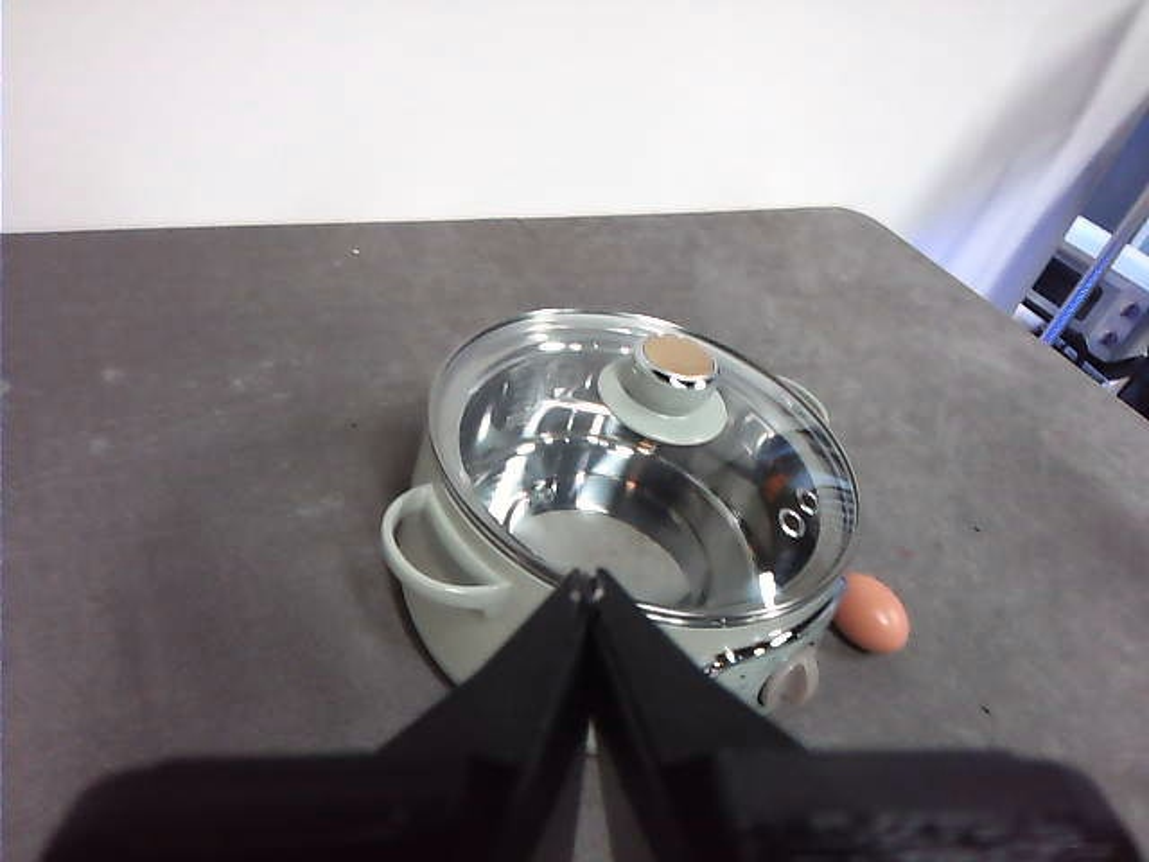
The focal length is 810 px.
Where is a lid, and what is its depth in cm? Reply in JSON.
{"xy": [647, 469], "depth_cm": 55.3}
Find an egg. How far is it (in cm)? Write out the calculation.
Pixel: (869, 611)
Opposite edges: (863, 652), (884, 583)
Apparent span = sqrt((884 - 863)^2 + (652 - 583)^2) = 72 px
Physical span ≈ 4.8 cm
Depth = focal length * physical span / apparent span = 810 * 4.8 / 72 = 54.0 cm
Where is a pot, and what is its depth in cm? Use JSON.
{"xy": [487, 629], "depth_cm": 38.4}
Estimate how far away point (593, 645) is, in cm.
10.9
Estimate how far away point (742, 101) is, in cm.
97.1
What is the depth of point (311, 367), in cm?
63.0
